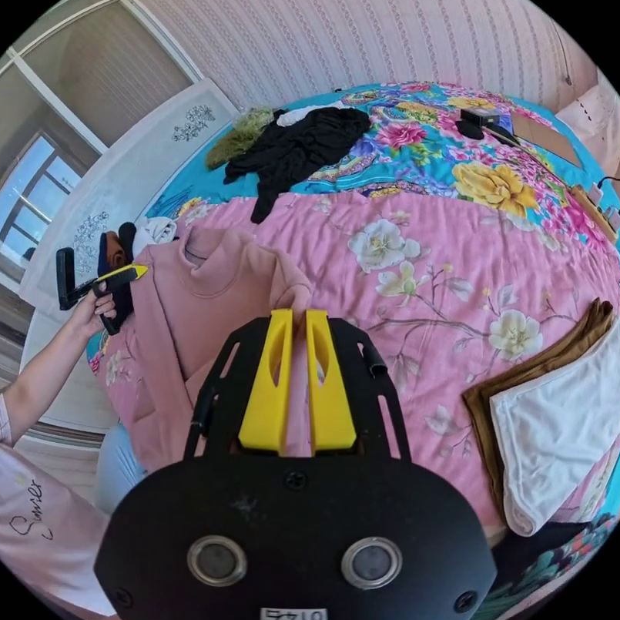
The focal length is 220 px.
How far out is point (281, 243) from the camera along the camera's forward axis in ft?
1.353

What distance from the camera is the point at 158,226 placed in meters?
0.547

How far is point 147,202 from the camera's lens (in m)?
0.880

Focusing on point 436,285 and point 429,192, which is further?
point 429,192

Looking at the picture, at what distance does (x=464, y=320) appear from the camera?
0.246 m

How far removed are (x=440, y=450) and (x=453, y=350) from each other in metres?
0.124

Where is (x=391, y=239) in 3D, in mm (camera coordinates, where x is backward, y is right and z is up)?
(-329, 134, 115)

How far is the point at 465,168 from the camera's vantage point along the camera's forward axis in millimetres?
350

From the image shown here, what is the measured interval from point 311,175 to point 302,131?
0.906 feet

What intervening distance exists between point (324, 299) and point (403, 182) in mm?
312

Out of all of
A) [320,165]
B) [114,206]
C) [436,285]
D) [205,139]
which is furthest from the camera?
[205,139]

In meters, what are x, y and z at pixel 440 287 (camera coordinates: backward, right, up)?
(-0.274, 0.184, 0.031)

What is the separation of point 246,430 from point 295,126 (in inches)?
36.85

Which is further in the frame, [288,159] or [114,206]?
[114,206]

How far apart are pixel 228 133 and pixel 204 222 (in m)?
0.637

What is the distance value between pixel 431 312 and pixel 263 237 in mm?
352

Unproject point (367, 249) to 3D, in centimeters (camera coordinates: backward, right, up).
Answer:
(-33.7, 9.4, 9.8)

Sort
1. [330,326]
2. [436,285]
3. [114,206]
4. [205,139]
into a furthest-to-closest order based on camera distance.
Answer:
1. [205,139]
2. [114,206]
3. [436,285]
4. [330,326]

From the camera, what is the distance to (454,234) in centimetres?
30.0

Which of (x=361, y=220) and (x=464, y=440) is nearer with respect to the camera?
(x=464, y=440)

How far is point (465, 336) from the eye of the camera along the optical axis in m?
0.239

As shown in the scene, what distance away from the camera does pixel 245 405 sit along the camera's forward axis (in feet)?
0.220

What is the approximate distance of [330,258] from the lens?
358 mm
